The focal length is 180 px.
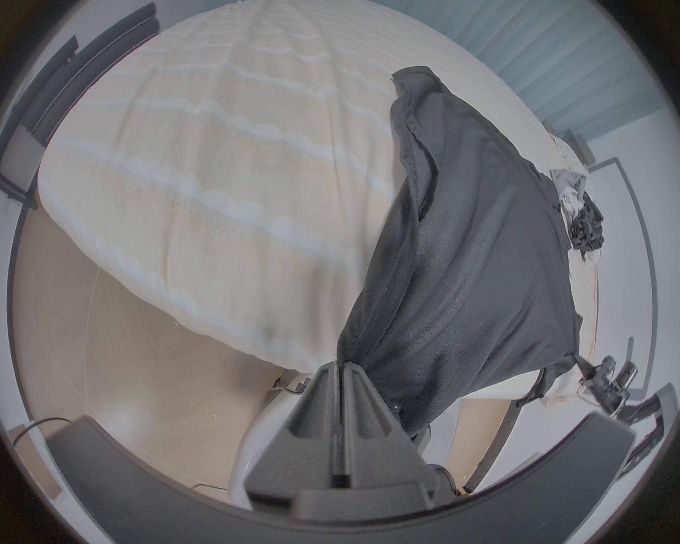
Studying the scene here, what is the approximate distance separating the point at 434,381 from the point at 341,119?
0.248 meters

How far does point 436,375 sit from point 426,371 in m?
0.011

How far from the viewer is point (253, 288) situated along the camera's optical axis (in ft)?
0.372

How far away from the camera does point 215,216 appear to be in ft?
0.357

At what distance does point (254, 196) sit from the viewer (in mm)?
117

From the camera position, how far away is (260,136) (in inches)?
4.78

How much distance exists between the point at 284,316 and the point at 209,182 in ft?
0.367

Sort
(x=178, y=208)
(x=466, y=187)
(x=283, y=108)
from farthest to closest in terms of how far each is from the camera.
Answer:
(x=466, y=187), (x=283, y=108), (x=178, y=208)

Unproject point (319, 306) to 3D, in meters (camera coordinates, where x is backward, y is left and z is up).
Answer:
(-0.123, 0.013, -0.023)

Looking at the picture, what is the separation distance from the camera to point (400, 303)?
0.414 feet

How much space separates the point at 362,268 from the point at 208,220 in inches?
4.47

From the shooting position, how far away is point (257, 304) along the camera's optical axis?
11.4cm

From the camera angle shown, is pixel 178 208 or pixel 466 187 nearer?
pixel 178 208

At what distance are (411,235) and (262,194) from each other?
110 millimetres

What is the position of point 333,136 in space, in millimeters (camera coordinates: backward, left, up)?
(-136, 5, 116)

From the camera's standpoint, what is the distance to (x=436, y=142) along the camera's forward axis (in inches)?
5.94

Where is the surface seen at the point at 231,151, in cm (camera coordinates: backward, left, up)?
(-11.4, 8.4, 9.4)

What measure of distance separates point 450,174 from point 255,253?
187 millimetres

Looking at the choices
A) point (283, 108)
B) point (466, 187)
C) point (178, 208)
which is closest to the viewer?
point (178, 208)

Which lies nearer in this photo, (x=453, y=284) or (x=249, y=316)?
(x=249, y=316)

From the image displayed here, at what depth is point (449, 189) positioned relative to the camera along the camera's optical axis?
14.5 centimetres

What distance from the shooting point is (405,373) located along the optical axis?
13.1cm

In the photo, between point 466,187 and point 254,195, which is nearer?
point 254,195
